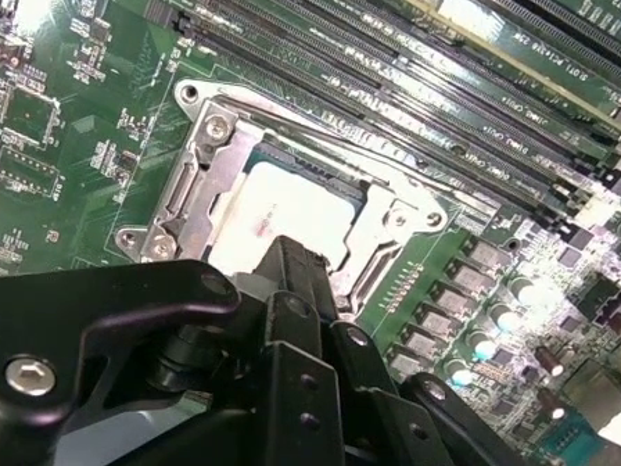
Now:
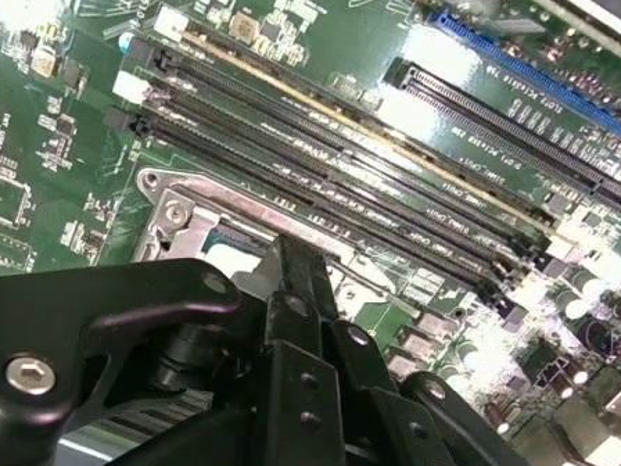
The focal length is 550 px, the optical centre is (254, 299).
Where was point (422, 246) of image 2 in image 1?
[477, 168]
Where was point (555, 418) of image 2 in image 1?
[610, 362]
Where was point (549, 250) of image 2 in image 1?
[618, 166]
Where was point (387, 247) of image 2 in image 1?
[441, 168]
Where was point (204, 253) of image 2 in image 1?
[245, 173]
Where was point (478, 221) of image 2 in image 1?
[540, 137]
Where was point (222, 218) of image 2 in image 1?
[266, 134]
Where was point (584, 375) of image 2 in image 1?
out of view
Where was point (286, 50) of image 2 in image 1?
out of view
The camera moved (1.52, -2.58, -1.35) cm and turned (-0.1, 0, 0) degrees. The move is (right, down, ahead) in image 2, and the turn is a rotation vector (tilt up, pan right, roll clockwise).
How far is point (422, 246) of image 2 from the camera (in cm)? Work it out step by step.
Match in image 1: (477, 168)
Lens distortion: small
Corrected for the turn = (477, 168) rotated by (0.1, 0, 0) degrees = (477, 167)
Parallax in y = 167 − 246 = -79 px
Pixels from centre = 167 − 299 = -132 px
Depth = (focal length × move down − pixels from centre × move ahead) / parallax = (550 × (-2.58) − (-132) × (-1.35)) / (-79) = (-1419 − 178.2) / (-79) = -1597.2 / (-79) = 20.2 cm
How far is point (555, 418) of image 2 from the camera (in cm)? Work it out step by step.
Match in image 1: (610, 362)
Lens distortion: small
Corrected for the turn = (610, 362) rotated by (0.1, 0, 0) degrees = (610, 361)
Parallax in y = 361 − 418 = -57 px
Pixels from centre = 361 − 299 = 62 px
Depth = (focal length × move down − pixels from centre × move ahead) / parallax = (550 × (-2.58) − 62 × (-1.35)) / (-57) = (-1419 − (-83.7)) / (-57) = -1335.3 / (-57) = 23.4 cm
